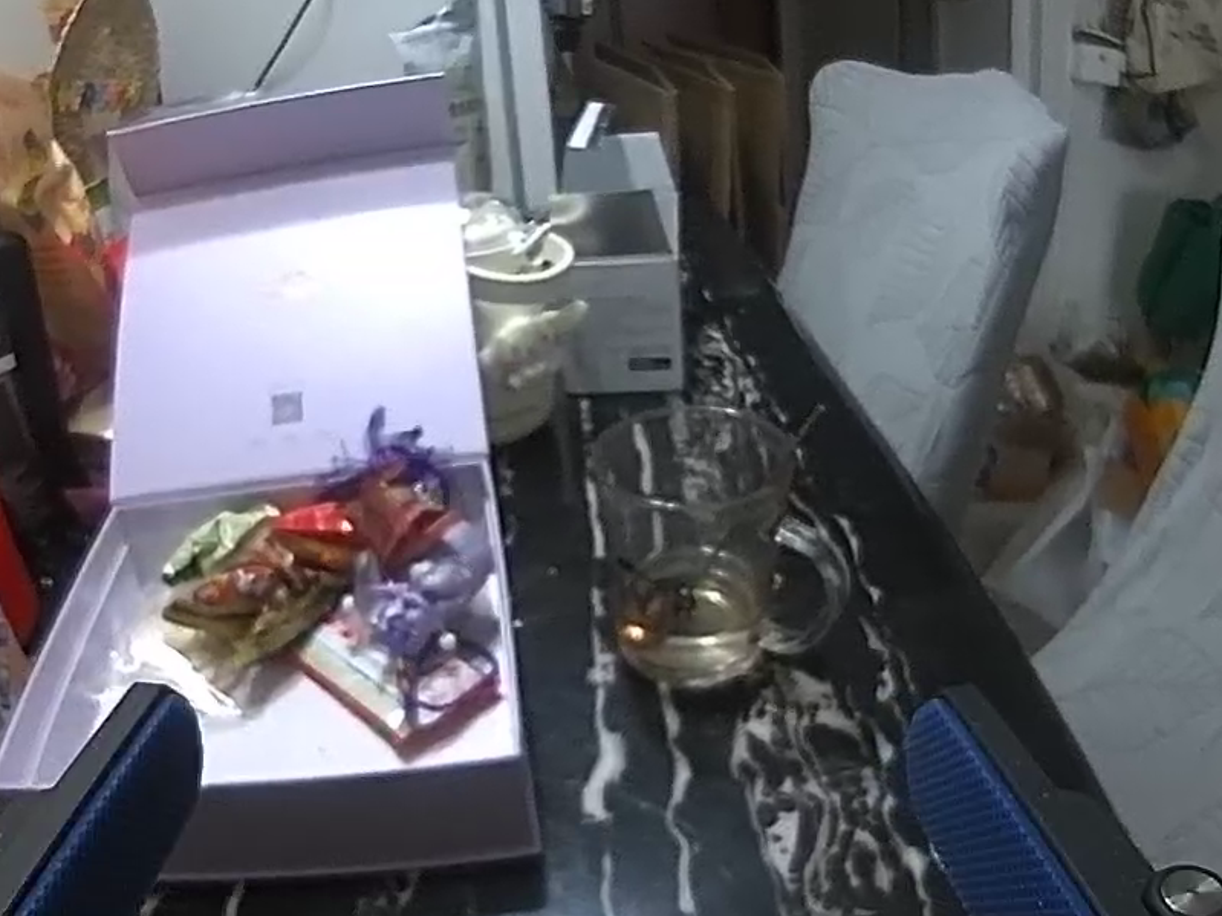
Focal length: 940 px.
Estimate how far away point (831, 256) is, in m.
0.961
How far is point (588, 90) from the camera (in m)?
1.663
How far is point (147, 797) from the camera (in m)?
0.100
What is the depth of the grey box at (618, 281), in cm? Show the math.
Physical size ≈ 15.0 cm
Edge pixels: (612, 193), (627, 392)
Apparent size = √((627 − 612)² + (392 − 193)²) = 200 px
Distance from the camera = focal length × physical size ÷ apparent size = 940 × 15.0 ÷ 200 = 70.5 cm
